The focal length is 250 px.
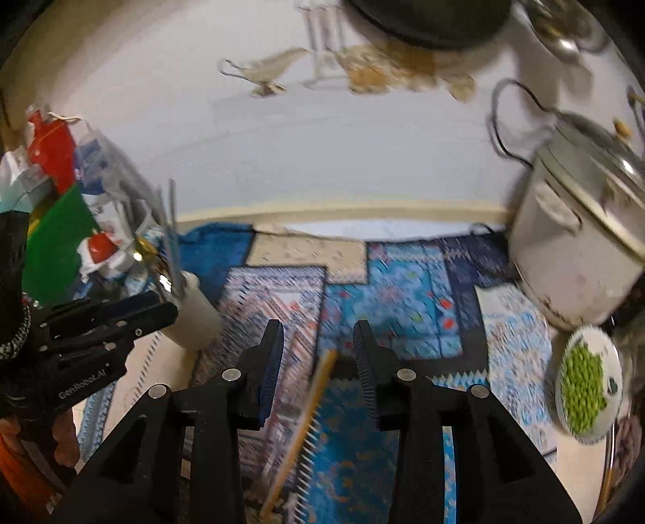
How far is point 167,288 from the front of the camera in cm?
30.8

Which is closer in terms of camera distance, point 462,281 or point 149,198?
point 462,281

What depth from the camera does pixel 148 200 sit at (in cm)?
47.7

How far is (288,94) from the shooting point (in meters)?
0.298

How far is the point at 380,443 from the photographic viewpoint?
0.219 metres

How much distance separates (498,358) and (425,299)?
0.140 metres

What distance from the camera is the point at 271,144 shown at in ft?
1.201

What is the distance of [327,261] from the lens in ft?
1.340

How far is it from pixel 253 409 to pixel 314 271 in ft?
1.118

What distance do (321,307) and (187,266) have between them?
0.295 meters

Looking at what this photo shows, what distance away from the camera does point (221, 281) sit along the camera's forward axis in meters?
0.418

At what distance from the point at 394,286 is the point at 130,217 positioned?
19.73 inches

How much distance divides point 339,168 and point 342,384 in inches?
12.77

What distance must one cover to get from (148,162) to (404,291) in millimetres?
544

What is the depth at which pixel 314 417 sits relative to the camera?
0.830 ft

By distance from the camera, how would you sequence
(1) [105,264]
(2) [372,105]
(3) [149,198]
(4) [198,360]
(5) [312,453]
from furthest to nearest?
(3) [149,198]
(1) [105,264]
(4) [198,360]
(2) [372,105]
(5) [312,453]

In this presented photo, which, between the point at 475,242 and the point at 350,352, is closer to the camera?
the point at 350,352

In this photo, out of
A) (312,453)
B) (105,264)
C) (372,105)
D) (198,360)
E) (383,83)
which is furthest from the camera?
(105,264)

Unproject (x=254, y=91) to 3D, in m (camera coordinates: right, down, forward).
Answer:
(-0.091, -0.261, 0.296)

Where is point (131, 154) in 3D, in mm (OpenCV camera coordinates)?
(-391, -238, 382)

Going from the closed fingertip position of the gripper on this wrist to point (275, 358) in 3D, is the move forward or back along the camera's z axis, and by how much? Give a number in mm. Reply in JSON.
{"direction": "back", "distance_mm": 40}

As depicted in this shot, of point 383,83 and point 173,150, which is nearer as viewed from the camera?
point 383,83

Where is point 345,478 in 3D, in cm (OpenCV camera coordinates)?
(3.4, 23.2, 19.8)

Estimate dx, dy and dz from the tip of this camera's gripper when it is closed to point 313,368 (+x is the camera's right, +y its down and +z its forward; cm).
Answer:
(-0.3, 9.2, 16.6)

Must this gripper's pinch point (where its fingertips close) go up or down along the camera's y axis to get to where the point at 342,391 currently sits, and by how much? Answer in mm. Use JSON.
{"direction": "down", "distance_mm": 113}

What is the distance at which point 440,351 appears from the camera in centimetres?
27.7

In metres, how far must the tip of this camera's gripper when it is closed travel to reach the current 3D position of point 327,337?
0.201
